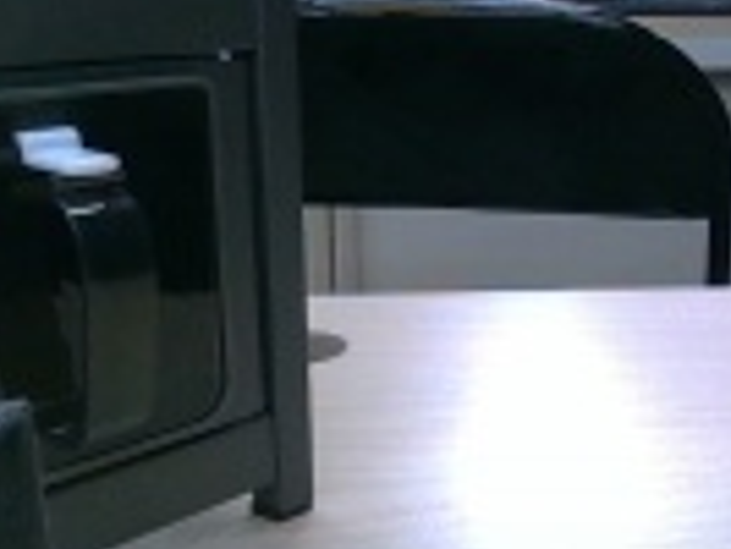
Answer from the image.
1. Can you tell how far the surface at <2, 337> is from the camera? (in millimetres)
174 millimetres.
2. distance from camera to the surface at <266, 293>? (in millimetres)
212 millimetres.
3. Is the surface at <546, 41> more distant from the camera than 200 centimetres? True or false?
False.
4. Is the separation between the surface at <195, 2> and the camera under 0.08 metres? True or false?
False.
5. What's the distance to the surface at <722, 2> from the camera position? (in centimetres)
172.4 centimetres.
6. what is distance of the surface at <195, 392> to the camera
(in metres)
0.204 metres.
